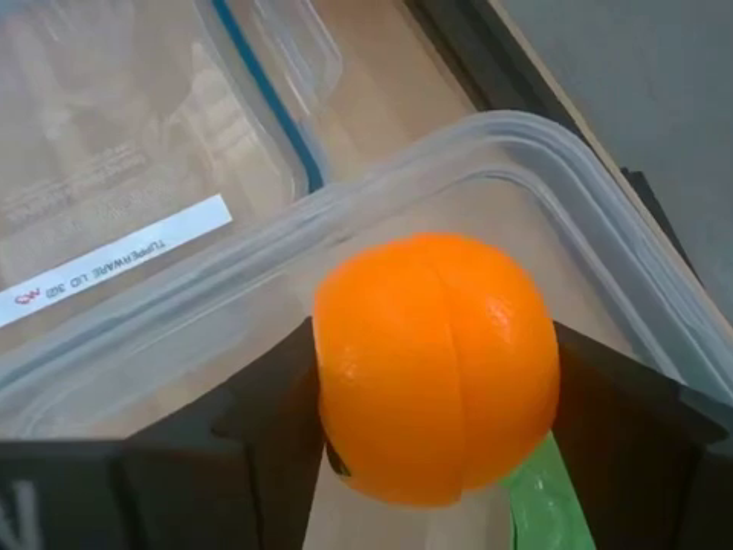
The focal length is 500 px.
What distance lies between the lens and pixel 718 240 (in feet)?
3.15

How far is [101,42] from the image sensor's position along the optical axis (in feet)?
0.68

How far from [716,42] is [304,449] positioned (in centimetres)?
142.9

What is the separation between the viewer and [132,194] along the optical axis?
0.19 metres

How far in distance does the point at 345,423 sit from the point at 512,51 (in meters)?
0.17

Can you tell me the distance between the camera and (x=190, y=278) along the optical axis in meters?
0.12

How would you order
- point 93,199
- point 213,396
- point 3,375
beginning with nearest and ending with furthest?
point 213,396 → point 3,375 → point 93,199

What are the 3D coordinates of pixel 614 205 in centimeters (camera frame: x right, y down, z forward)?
(6.2, -1.7, 12.1)

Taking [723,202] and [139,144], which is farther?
[723,202]

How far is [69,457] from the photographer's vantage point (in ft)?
0.12

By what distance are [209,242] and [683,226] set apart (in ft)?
3.49

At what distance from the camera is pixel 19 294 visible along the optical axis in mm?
180

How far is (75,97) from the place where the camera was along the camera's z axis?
0.660 feet

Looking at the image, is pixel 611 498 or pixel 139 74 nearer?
pixel 611 498

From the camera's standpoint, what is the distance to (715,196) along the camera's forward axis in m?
0.99

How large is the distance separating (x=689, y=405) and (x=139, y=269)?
0.17 metres

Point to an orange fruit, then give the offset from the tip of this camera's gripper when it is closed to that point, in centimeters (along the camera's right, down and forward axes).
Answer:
[437, 364], offset (-0.3, -0.4, -2.8)

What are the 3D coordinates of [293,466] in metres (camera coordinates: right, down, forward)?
(-0.012, 0.031, 0.081)
